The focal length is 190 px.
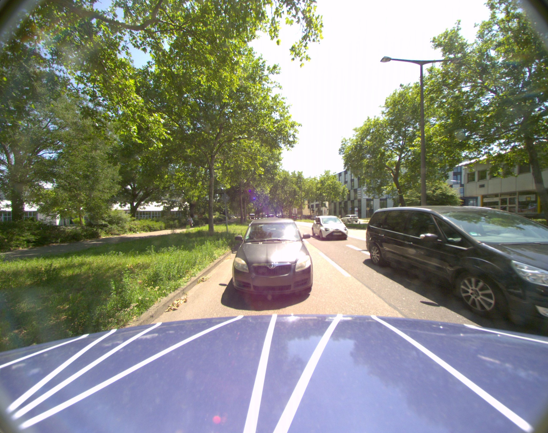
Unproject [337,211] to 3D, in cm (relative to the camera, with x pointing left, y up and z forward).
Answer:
(-2527, 292, 7763)

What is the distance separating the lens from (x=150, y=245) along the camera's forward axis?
33.5ft

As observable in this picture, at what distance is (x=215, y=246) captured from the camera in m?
8.15

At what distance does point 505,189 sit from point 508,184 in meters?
0.72

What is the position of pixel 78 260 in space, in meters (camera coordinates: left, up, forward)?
(6.90, -1.47, 6.75)

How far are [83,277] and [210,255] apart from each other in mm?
3230

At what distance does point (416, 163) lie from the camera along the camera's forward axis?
18865 millimetres

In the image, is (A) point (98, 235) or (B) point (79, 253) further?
(A) point (98, 235)

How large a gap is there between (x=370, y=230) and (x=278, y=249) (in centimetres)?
334

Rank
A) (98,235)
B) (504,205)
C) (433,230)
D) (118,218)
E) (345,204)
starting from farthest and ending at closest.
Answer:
(345,204), (504,205), (118,218), (98,235), (433,230)

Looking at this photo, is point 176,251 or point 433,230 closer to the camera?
point 433,230

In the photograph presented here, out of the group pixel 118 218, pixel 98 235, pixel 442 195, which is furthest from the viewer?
pixel 442 195

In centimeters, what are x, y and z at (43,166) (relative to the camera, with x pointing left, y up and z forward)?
(1421, 319, 1179)

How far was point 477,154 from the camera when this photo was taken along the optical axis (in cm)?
1696

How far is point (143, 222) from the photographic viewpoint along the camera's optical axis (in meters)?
19.2

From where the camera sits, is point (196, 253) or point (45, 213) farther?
point (45, 213)

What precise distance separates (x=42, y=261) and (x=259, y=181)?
82.1 feet

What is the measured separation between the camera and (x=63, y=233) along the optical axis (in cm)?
1137

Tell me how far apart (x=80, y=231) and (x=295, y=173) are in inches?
1951

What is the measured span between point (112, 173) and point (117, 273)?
13672mm

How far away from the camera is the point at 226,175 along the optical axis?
1704cm

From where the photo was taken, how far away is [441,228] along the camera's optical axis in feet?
15.3

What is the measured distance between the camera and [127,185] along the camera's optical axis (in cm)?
2696
